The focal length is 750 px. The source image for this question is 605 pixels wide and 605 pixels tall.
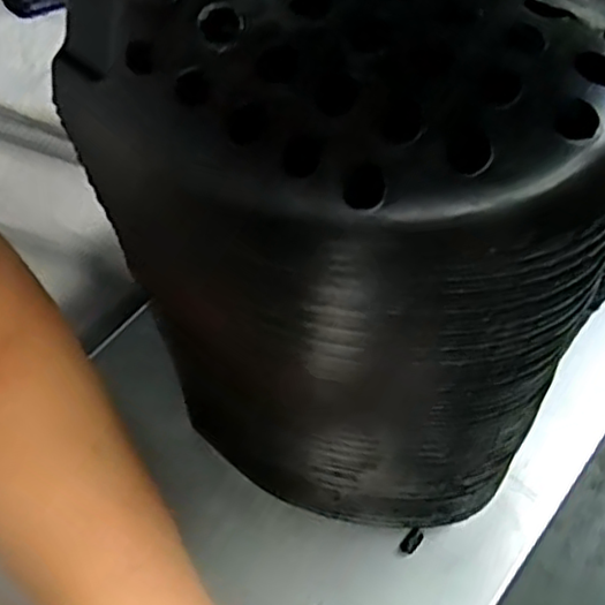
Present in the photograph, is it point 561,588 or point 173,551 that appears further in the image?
point 561,588

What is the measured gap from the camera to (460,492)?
0.32 m

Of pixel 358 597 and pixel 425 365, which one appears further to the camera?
pixel 358 597

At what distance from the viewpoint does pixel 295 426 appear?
0.947ft

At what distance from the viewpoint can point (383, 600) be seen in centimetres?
36.9

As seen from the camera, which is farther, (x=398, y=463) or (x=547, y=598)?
(x=547, y=598)

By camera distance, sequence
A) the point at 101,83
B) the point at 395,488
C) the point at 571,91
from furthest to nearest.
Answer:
the point at 395,488 > the point at 101,83 > the point at 571,91

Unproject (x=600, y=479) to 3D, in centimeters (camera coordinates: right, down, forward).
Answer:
(16.2, 9.5, 41.0)

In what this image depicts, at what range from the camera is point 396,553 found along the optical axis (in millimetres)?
374

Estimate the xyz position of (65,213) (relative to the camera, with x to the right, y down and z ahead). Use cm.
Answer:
(-17.1, -6.5, 54.6)

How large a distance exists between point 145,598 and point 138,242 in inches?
5.05

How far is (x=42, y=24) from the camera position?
0.52 metres

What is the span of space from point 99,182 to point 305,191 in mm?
89

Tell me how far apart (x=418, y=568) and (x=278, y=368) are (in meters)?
0.18

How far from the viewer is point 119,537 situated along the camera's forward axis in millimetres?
284

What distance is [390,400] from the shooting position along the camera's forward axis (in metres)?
0.24

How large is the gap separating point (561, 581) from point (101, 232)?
0.37 metres

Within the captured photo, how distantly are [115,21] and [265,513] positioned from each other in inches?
10.30

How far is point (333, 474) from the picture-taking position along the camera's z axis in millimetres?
320

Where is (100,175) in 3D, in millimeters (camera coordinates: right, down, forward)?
(-61, -39, 227)

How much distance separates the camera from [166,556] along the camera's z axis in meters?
0.29

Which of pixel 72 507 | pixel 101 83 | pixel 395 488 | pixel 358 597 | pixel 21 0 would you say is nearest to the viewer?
pixel 101 83

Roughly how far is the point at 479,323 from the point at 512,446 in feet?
0.38
